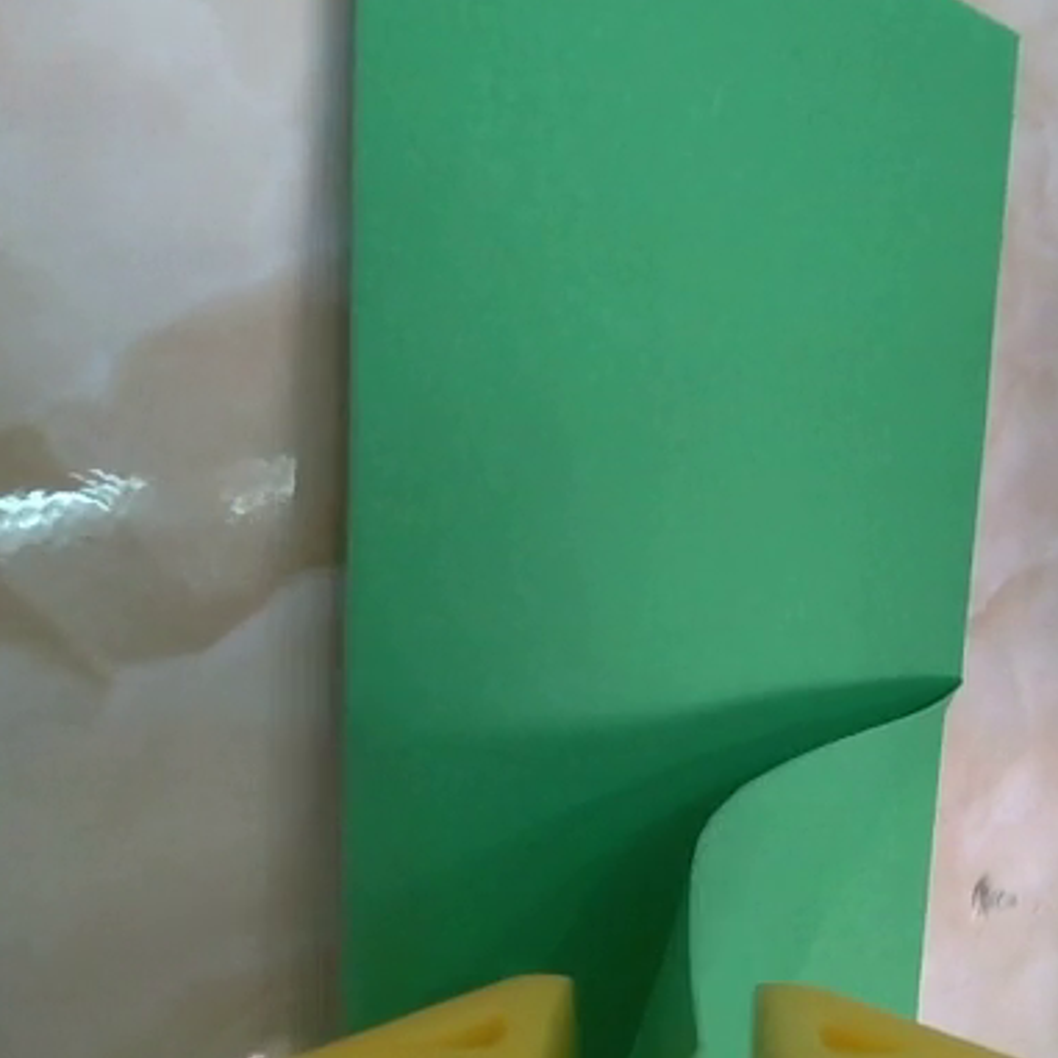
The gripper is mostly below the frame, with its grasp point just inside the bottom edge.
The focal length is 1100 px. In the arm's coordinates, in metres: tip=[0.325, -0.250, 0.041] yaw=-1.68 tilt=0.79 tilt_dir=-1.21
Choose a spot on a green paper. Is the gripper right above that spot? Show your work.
Green paper: at (678, 206)
Going straight down, the gripper lands at: (509, 947)
Offset right in the picture ≈ 0.021 m
Offset up in the picture ≈ 0.077 m
Picture right, in the arm's axes = (cos(yaw), sin(yaw)) = (cos(-1.68), sin(-1.68)) = (-0.109, -0.994)
Picture up, in the arm's axes = (-sin(yaw), cos(yaw)) = (0.994, -0.109)
Move = offset right · picture right + offset up · picture up = 0.021 · (-0.109, -0.994) + 0.077 · (0.994, -0.109) = (0.074, -0.029) m
Target = tip + move = (0.325, -0.250) + (0.074, -0.029) = (0.399, -0.279) m
Distance to move = √(0.074² + (-0.029)²) = 0.079 m
Lined up (within 0.02 m)? 0.079 ≥ 0.02, so no
